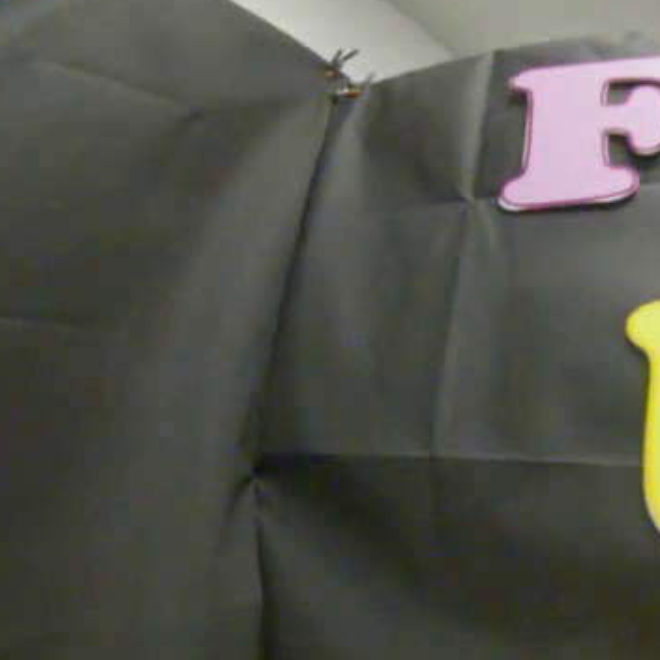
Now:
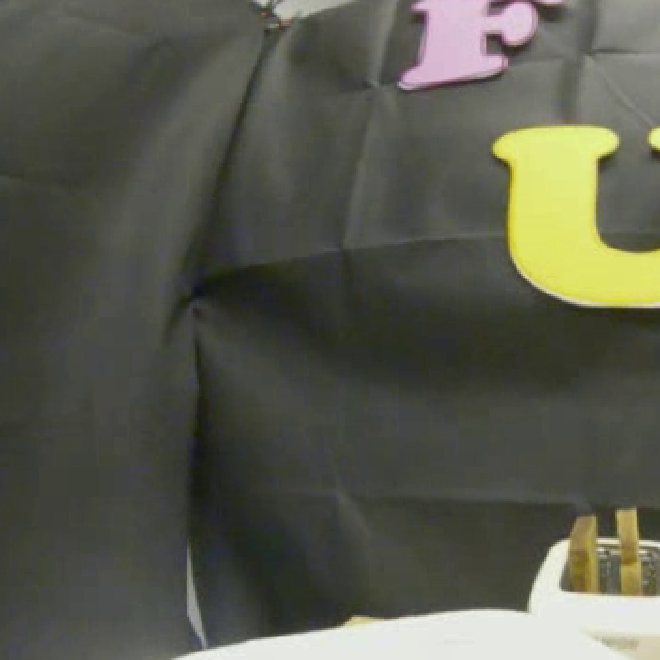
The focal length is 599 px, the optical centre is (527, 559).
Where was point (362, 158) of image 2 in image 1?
[460, 322]
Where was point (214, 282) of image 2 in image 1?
[278, 461]
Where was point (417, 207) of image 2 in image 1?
[526, 402]
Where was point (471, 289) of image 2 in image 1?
[590, 530]
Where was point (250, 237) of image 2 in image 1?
[318, 411]
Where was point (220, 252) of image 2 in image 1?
[283, 424]
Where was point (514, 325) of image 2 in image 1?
[639, 578]
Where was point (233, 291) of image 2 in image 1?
[301, 479]
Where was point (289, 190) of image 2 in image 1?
[367, 354]
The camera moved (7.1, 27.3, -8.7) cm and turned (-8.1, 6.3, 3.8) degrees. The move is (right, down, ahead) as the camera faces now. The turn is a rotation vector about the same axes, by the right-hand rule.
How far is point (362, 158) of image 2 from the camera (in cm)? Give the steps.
Match in image 1: (460, 322)
Lens distortion: too large to triangulate
Estimated depth ~ 66.4 cm
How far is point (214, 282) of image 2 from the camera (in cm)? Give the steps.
Match in image 1: (278, 461)
Lens distortion: too large to triangulate
Estimated depth ~ 75.1 cm
